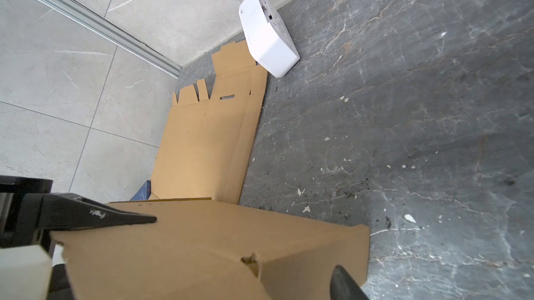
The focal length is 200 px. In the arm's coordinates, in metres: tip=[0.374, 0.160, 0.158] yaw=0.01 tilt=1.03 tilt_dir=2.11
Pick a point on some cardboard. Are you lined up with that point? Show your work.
Cardboard: pixel (222, 276)
Spot straight below the gripper: (302, 268)
Offset right in the image ≈ -0.006 m
Offset up in the image ≈ 0.001 m
Image right, in the arm's axes = (cos(yaw), sin(yaw)) = (cos(0.01), sin(0.01)) = (1.000, 0.010)
Image up, in the arm's axes = (-sin(yaw), cos(yaw)) = (-0.010, 1.000)
Move = offset right × image right + offset up × image up = -0.006 × (1.000, 0.010) + 0.001 × (-0.010, 1.000) = (-0.006, 0.001) m
New position = tip + move = (0.374, 0.160) + (-0.006, 0.001) = (0.368, 0.161) m
Distance to move = √((-0.006)² + 0.001²) = 0.006 m
Lined up (within 0.02 m)? 0.006 < 0.02, so yes
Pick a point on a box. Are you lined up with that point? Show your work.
Box: pixel (270, 42)
Spot straight below the gripper: (302, 268)
Offset right in the image ≈ -0.066 m
Offset up in the image ≈ 0.258 m
Image right, in the arm's axes = (cos(yaw), sin(yaw)) = (cos(0.01), sin(0.01)) = (1.000, 0.010)
Image up, in the arm's axes = (-sin(yaw), cos(yaw)) = (-0.010, 1.000)
Move = offset right × image right + offset up × image up = -0.066 × (1.000, 0.010) + 0.258 × (-0.010, 1.000) = (-0.069, 0.257) m
New position = tip + move = (0.374, 0.160) + (-0.069, 0.257) = (0.305, 0.417) m
Distance to move = √((-0.069)² + 0.257²) = 0.266 m
Lined up (within 0.02 m)? 0.266 ≥ 0.02, so no
